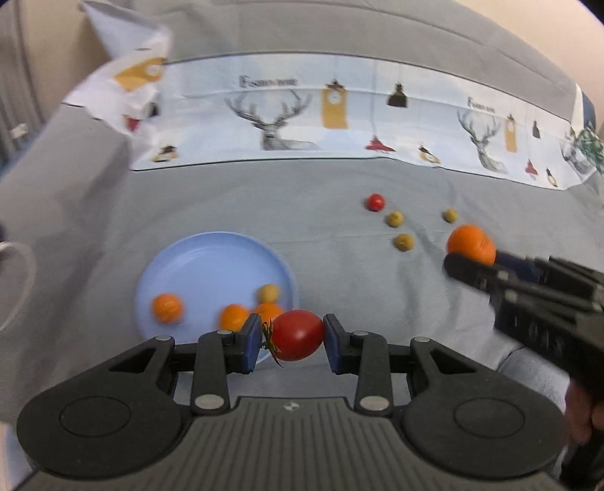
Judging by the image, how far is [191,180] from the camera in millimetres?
481

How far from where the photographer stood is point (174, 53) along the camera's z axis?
0.45 meters

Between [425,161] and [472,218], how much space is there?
188mm

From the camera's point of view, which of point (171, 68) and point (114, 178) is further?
point (171, 68)

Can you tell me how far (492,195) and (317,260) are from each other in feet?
1.65

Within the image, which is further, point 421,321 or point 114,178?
point 114,178

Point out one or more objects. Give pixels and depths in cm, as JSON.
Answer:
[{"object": "red tomato", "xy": [296, 335], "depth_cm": 13.3}, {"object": "small yellow fruit", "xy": [268, 293], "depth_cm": 33.5}, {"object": "blue plate", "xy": [196, 260], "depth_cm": 36.9}]

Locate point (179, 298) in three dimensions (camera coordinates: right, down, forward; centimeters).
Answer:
(-14.6, 5.9, 33.3)

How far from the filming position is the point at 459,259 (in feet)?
0.58

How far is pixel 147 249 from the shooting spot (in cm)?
37.7

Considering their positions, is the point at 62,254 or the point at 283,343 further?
the point at 62,254

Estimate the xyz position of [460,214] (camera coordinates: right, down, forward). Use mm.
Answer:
(337, -78, 496)

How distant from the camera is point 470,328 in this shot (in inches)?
13.54

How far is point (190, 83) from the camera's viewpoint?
510mm

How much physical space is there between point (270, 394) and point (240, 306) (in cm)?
10.7

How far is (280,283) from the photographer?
13.95 inches

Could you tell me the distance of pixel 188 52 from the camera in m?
0.46

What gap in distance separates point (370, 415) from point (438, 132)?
0.79m
